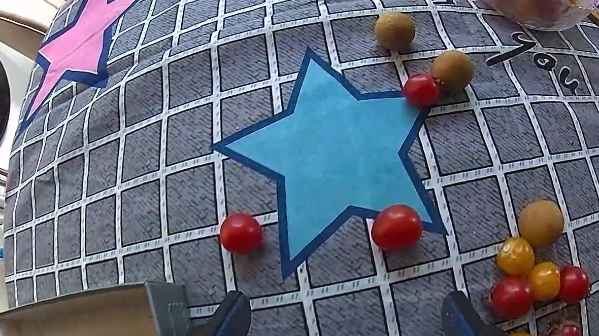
Operator: Suppose the red cherry tomato at [397, 226] gets bumped leftward in the photo. Does that move it toward the centre?
Robot: Yes
Operator: Is the red cherry tomato at [397, 226]'s pixel x-coordinate greater than half the image width?
Robot: Yes
